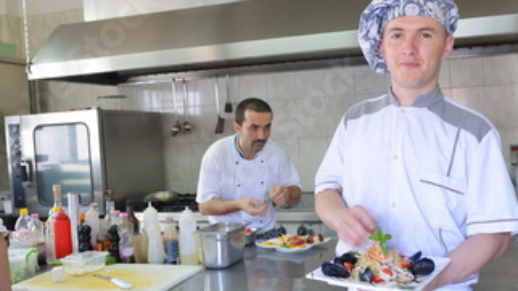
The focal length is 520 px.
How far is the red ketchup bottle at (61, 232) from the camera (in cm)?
252.0
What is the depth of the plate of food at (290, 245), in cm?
241.4
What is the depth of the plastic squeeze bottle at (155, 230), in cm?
234.2
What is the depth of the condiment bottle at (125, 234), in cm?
239.1
